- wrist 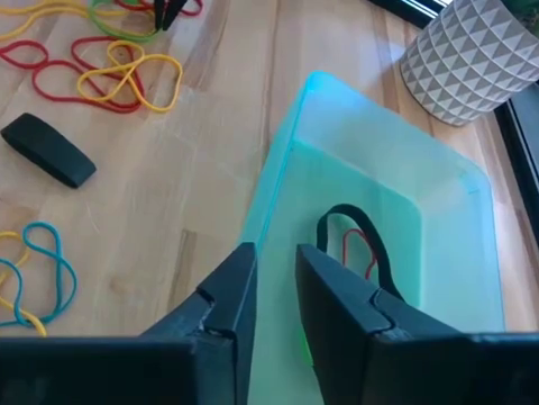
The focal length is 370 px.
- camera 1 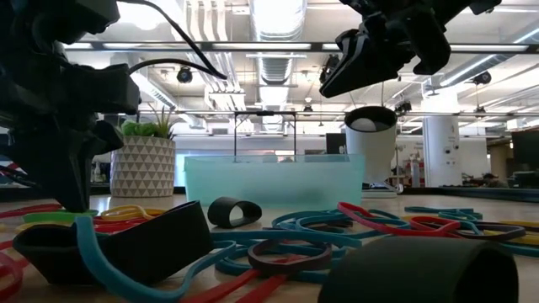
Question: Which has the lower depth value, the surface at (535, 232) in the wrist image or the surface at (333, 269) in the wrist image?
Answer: the surface at (333, 269) in the wrist image

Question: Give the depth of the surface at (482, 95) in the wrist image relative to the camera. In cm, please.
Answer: 41.7 cm

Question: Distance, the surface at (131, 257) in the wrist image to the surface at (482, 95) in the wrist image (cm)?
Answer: 40.6 cm

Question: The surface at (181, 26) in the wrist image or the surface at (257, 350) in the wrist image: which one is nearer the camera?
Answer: the surface at (257, 350) in the wrist image

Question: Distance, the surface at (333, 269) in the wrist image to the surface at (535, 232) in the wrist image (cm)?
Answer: 46.0 cm

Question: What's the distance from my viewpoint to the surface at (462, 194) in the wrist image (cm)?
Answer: 33.8 cm

